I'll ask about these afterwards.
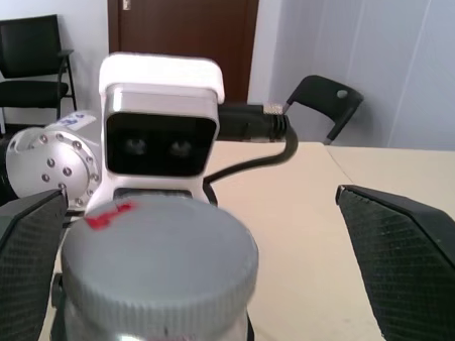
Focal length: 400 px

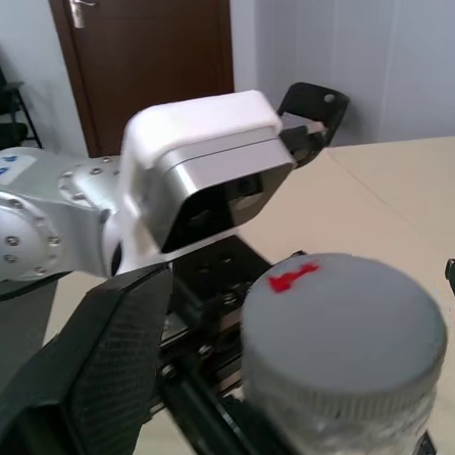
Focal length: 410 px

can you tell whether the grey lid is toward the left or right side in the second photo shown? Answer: right
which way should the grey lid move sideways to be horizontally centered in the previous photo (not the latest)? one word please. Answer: right
